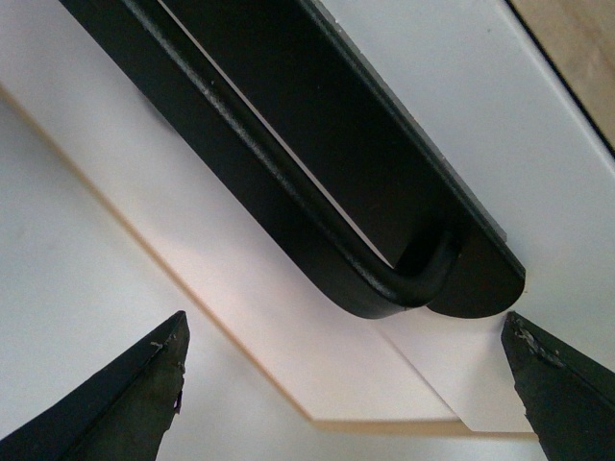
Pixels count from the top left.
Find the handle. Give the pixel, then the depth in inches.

[289, 192], 2.7 in

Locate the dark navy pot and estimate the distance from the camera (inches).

Not in view.

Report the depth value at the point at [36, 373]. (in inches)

6.9

